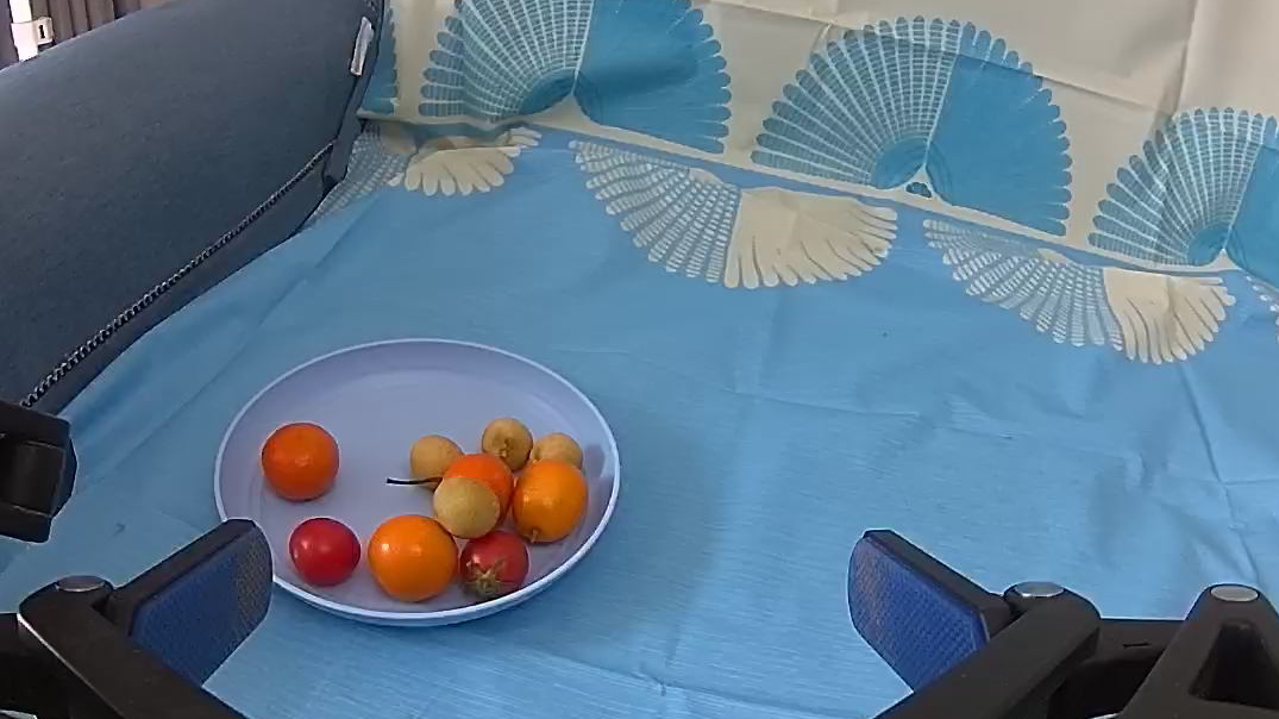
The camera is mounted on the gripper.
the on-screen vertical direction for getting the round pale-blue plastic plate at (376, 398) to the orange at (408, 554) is down
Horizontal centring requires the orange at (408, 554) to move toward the right.
